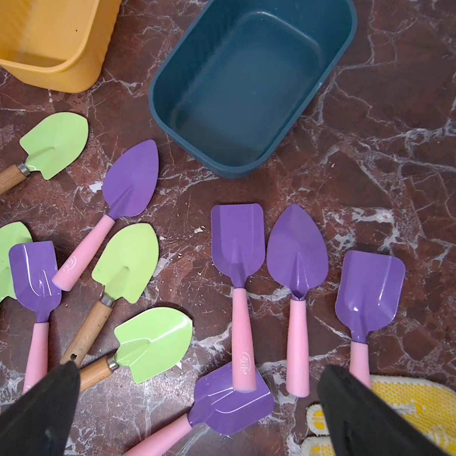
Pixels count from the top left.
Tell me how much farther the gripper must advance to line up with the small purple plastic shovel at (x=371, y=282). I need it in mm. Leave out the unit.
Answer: 184
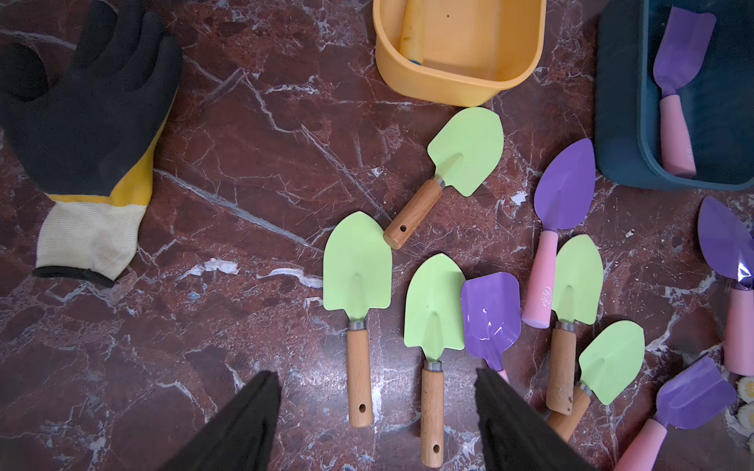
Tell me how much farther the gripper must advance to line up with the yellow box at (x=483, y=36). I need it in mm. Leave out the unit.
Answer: 311
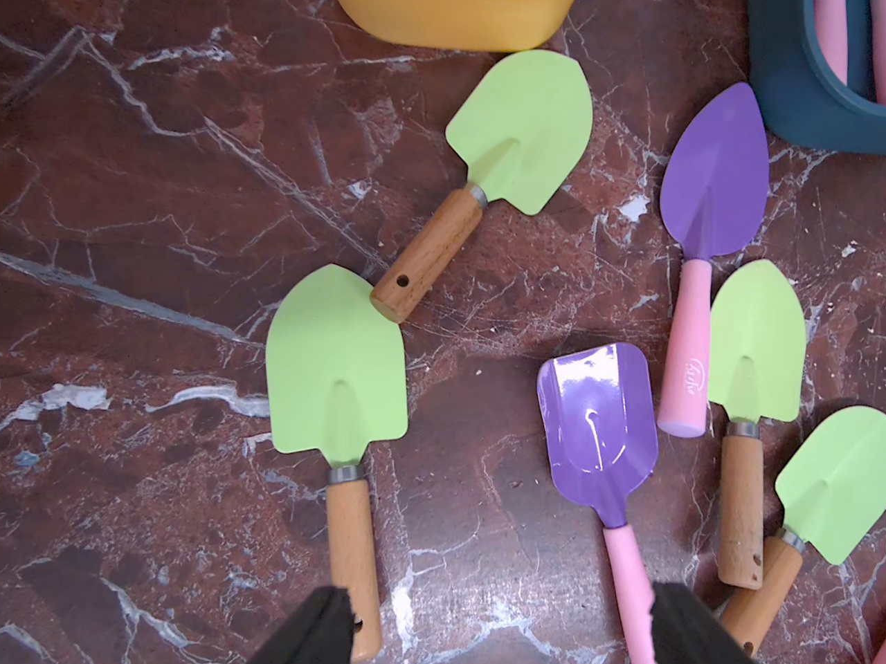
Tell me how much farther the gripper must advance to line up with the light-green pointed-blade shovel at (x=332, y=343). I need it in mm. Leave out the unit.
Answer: 174
